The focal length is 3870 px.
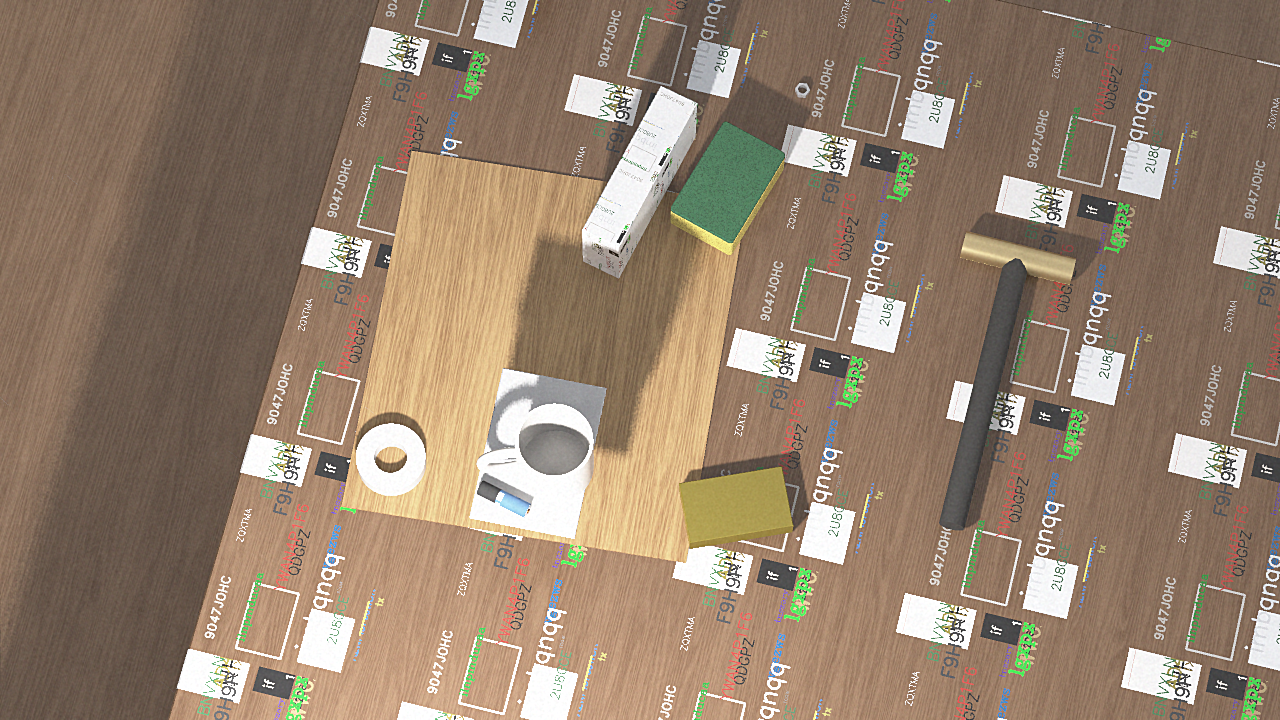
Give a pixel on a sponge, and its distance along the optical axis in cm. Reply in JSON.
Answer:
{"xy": [727, 188], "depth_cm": 376.4}

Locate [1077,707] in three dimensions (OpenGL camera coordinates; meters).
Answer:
(0.414, -0.329, -3.654)

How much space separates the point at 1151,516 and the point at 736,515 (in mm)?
400

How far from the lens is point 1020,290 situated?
3.76m

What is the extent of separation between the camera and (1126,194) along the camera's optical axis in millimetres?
3810

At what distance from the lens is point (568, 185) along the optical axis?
3.81 m

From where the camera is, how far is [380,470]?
3699 mm

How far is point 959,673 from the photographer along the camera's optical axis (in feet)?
12.02

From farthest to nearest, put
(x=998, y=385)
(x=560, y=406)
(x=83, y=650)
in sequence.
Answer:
(x=83, y=650) > (x=998, y=385) > (x=560, y=406)

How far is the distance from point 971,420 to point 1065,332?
0.14 meters

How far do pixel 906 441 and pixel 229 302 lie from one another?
1028 mm

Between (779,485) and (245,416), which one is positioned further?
(245,416)

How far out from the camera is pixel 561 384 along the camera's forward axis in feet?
11.77

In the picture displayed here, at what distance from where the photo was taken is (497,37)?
385.7cm

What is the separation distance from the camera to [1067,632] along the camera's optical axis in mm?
3676

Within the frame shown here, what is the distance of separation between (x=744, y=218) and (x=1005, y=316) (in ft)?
0.89

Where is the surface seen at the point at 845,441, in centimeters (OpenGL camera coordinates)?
(19.8, -7.9, -373.2)

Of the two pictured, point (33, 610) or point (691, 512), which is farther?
point (33, 610)
